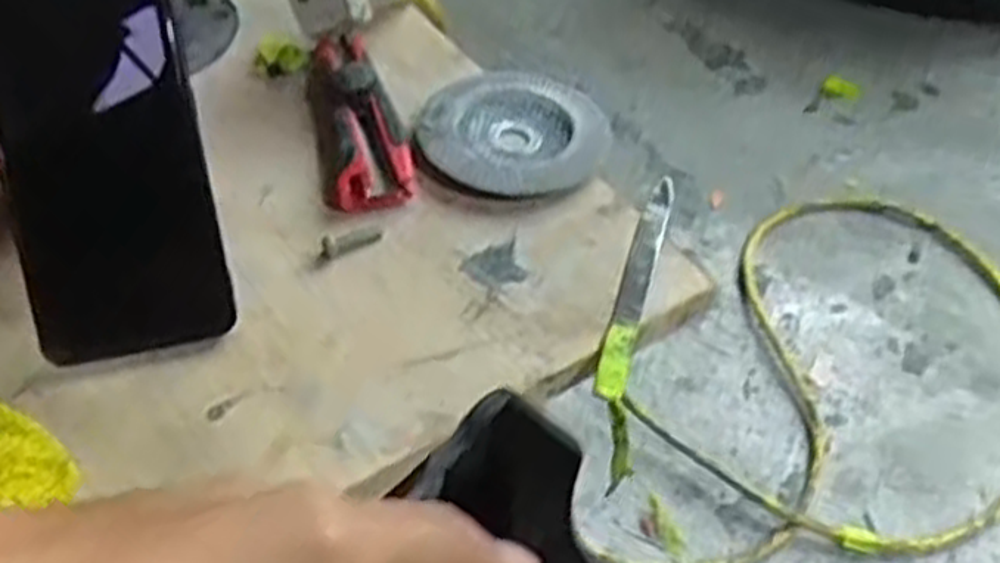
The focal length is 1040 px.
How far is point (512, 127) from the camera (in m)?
0.519
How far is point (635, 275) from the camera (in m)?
0.468
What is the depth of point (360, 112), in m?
0.511
